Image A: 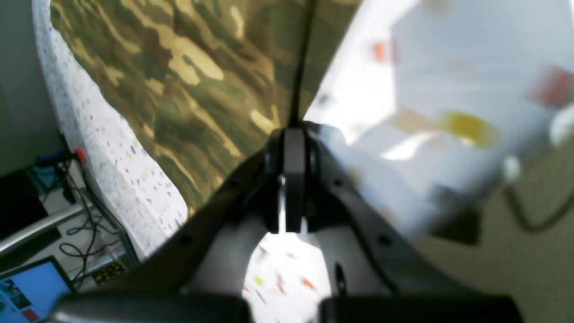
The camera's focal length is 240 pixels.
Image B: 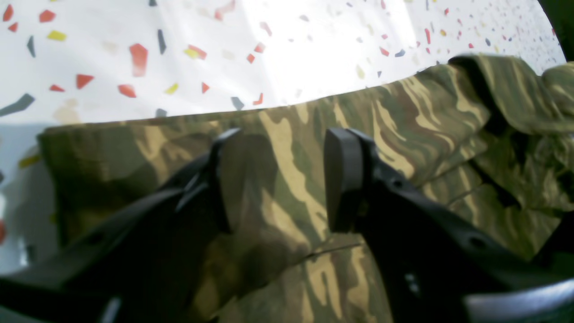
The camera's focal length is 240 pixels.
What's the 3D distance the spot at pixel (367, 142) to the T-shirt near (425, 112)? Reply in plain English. I get 7.4 inches.
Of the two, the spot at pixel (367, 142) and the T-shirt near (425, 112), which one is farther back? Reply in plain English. The T-shirt near (425, 112) sits farther back.
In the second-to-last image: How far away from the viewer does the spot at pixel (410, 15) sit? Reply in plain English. It's about 2.9 inches away.
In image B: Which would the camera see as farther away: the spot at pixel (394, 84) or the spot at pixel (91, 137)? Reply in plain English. the spot at pixel (394, 84)
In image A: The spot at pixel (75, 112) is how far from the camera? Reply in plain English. The depth is 17.8 inches.
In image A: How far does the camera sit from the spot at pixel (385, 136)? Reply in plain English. About 3.7 inches.
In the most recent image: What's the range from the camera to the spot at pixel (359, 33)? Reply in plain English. It's 9.2 inches away.
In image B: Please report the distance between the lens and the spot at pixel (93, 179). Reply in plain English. 4.2 inches or so.
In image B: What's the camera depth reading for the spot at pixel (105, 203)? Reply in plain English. The depth is 4.3 inches.
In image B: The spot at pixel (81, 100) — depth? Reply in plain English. The spot at pixel (81, 100) sits about 5.0 inches away.
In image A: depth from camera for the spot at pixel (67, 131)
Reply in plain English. 24.4 inches from the camera.
